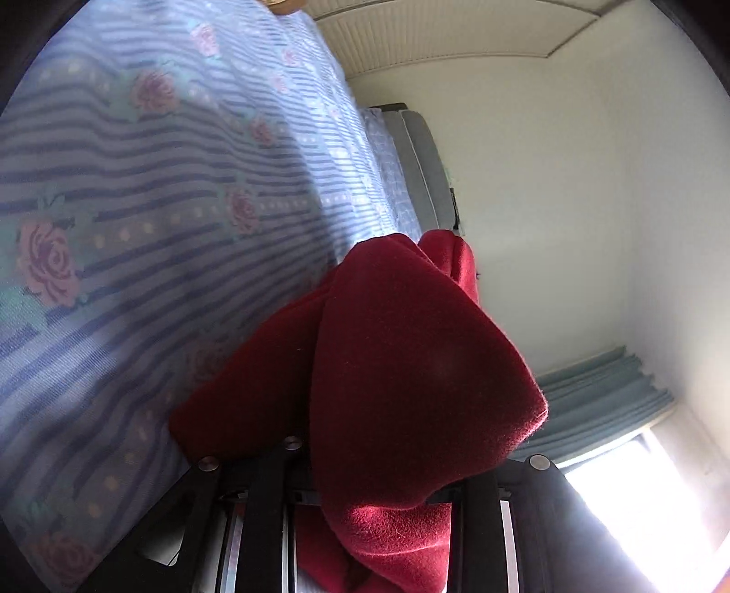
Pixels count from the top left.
What's the distance from my viewpoint to the point at column 226, row 275?
[A] 128 millimetres
[B] 77 millimetres
Answer:
B
So how far away from us is the point at column 492, row 437 in this picture?
[A] 45 millimetres
[B] 64 millimetres
Answer:
B
Please report the distance between the lens and the point at column 261, row 383.
[A] 78 millimetres
[B] 143 millimetres
[C] 43 millimetres
[D] 24 millimetres
Answer:
A
How far from the camera would you say the point at column 200, row 283 is?
[A] 67 millimetres
[B] 127 millimetres
[C] 241 millimetres
Answer:
A
